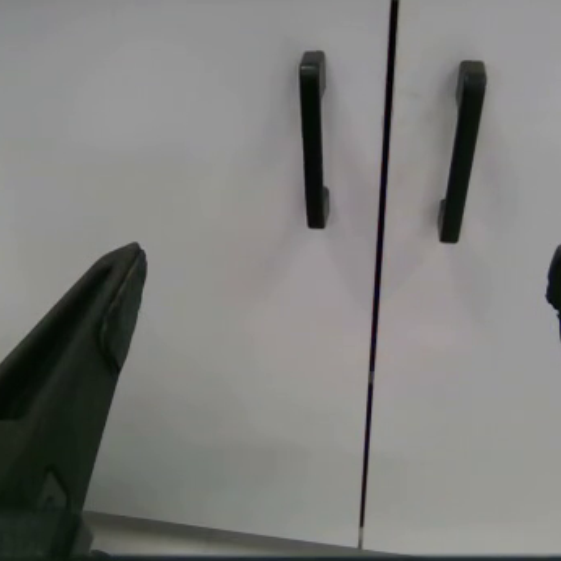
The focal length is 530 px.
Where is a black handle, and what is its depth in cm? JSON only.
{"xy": [472, 68], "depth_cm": 26.4}
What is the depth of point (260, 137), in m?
0.31
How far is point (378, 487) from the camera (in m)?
0.53
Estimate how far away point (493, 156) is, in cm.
30.2
